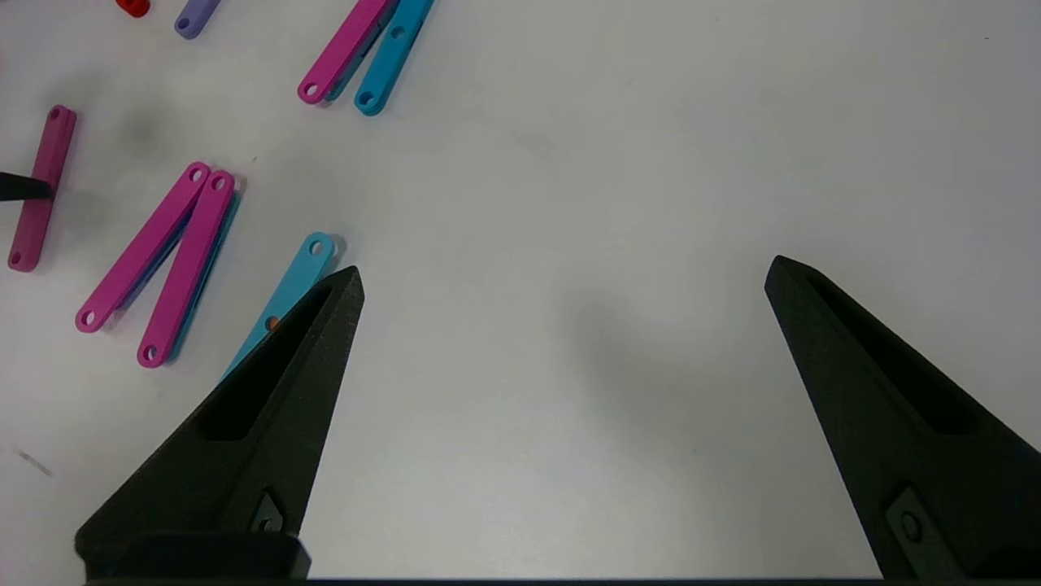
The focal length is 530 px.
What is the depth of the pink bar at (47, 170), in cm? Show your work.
Real size: about 12.6 cm
Edges: (20, 271), (65, 106)
Apparent size = sqrt((65 - 20)^2 + (271 - 106)^2) = 171 px
Depth = focal length * real size / apparent size = 530 * 12.6 / 171 = 39.1 cm
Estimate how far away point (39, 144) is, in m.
0.397
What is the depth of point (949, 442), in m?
0.074
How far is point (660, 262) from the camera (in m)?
0.276
